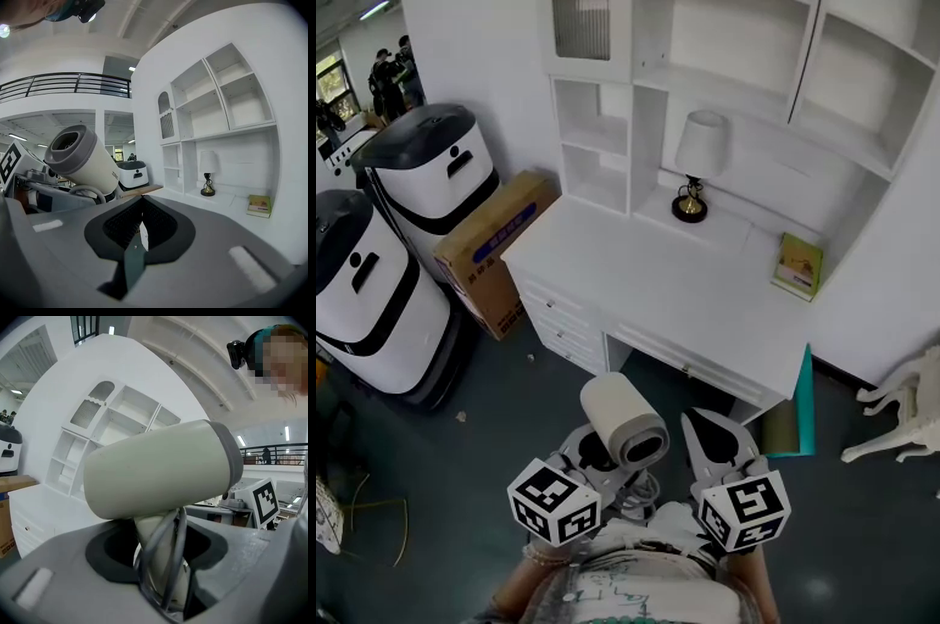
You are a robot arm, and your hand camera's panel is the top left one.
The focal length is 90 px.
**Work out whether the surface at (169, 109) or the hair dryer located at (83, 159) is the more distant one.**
The surface at (169, 109)

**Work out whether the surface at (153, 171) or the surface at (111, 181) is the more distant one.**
The surface at (153, 171)

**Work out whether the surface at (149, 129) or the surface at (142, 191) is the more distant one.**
The surface at (149, 129)

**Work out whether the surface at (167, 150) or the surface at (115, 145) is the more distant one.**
The surface at (115, 145)

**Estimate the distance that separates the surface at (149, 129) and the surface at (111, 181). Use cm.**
162 centimetres

